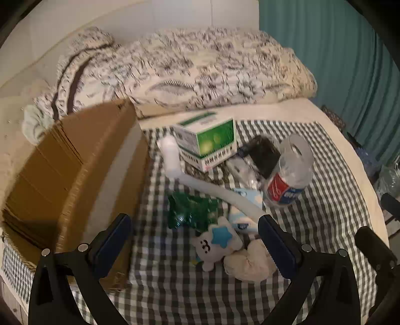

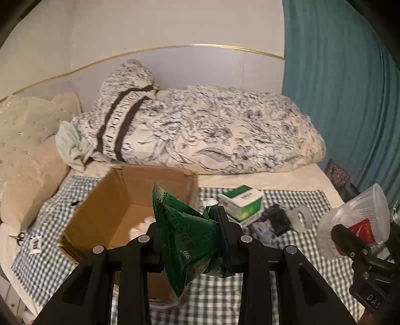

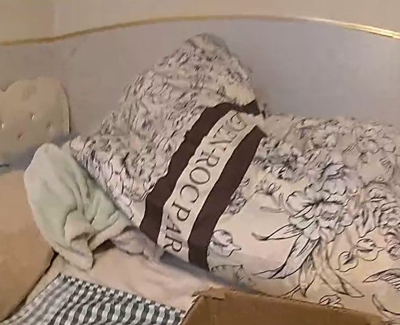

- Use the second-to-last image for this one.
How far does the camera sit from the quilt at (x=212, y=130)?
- 54.5 cm
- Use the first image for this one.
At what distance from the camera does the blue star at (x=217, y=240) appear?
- 17.7 cm
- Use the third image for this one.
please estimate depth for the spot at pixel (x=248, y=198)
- 53.2 cm
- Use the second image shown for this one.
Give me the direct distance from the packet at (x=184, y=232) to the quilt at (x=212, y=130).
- 50.0 cm
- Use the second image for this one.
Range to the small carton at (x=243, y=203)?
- 34.4 cm
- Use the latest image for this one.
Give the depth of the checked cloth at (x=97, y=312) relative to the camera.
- 48.9 cm
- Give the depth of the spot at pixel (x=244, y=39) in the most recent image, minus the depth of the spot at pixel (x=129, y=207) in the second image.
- 77.2 cm
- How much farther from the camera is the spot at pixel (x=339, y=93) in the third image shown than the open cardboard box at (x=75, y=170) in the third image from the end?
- 80.7 cm
